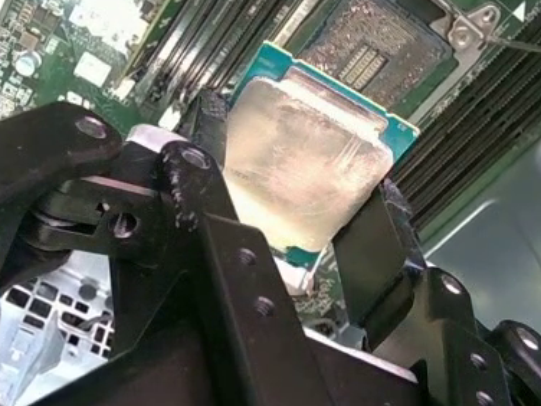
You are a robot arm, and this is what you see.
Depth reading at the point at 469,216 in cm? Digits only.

28.5

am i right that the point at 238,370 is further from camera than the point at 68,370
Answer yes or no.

No

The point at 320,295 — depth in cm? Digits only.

32.5

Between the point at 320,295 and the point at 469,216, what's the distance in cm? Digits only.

9.3

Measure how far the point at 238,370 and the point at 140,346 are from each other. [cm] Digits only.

1.5

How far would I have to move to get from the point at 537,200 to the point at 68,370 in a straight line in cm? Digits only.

21.6

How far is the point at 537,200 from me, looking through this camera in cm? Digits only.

25.4

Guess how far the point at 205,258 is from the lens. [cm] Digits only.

8.3

